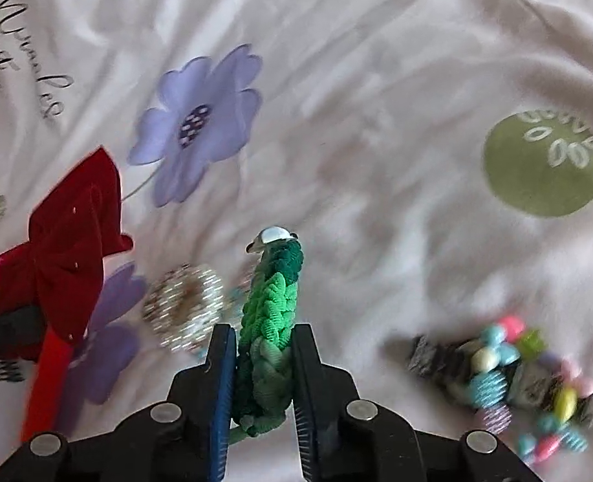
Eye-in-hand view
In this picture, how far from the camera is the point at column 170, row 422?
From the viewpoint of this photo, the point at column 170, row 422 is 71 millimetres away.
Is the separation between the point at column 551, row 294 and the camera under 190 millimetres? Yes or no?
yes
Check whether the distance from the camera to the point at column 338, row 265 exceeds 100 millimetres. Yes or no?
yes
